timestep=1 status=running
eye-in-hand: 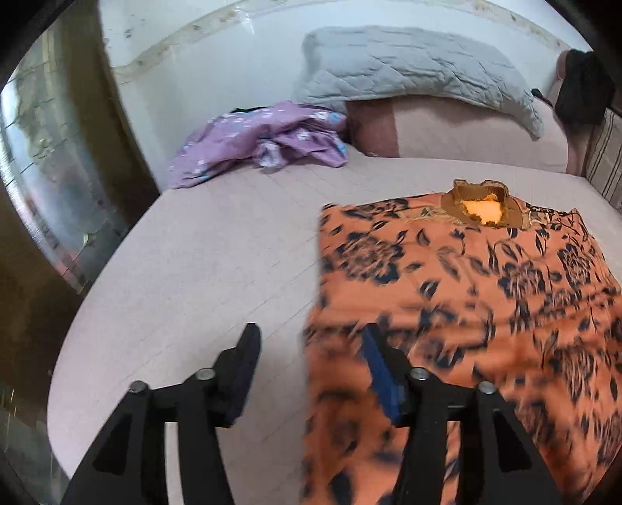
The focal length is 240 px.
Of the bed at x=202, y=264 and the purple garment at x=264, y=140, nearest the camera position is the bed.
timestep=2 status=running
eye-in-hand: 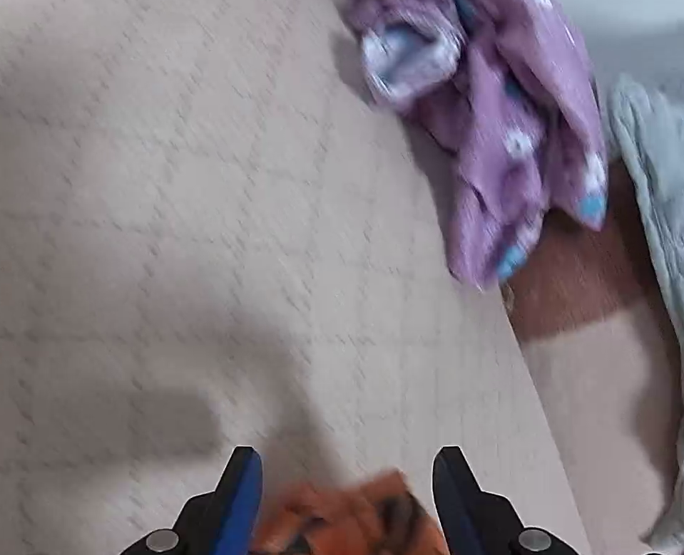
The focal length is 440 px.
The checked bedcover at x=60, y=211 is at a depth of 11 centimeters.
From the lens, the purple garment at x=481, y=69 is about 21 centimeters away.
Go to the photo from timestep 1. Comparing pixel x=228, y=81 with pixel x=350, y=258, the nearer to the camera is pixel x=350, y=258.
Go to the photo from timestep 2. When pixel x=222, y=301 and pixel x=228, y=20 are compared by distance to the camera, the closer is pixel x=222, y=301.
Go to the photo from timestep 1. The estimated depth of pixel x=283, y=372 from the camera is 18 centimeters.
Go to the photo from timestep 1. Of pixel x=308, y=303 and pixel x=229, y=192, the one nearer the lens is pixel x=308, y=303.
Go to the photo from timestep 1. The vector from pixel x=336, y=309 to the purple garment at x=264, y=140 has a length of 39 centimeters.
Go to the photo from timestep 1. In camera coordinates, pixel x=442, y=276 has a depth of 20 centimeters.
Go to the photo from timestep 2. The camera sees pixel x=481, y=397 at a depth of 28 centimeters.
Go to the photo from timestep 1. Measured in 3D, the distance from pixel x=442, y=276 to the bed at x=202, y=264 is 29 centimeters.
